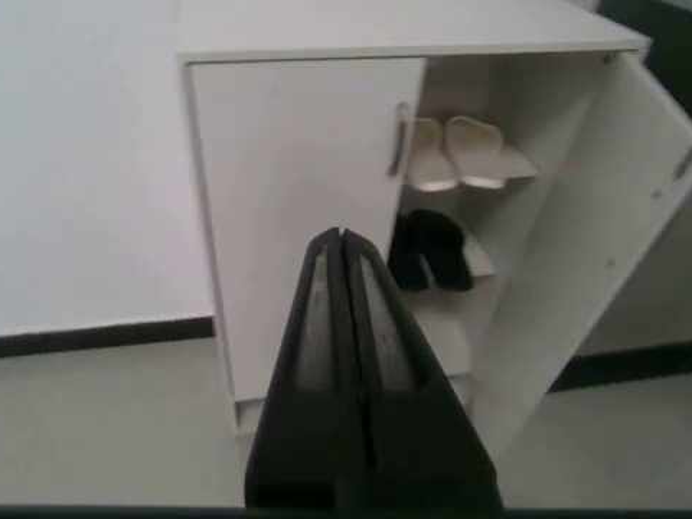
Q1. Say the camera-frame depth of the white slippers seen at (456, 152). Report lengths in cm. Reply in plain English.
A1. Roughly 80.1 centimetres from the viewpoint.

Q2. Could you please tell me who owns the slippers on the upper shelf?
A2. Sorry, I can't tell from the photo.

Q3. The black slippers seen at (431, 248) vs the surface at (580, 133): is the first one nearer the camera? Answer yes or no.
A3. No.

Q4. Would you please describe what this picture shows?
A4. A dark gripper points toward a white cabinet with its right door open, showing a pair of white slippers above a pair of black ones.

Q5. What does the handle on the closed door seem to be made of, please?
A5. It seems to be made of metal.

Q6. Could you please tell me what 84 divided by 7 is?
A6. 84 divided by 7 is 12.

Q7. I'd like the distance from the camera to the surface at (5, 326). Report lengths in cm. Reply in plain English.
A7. Roughly 105.9 centimetres.

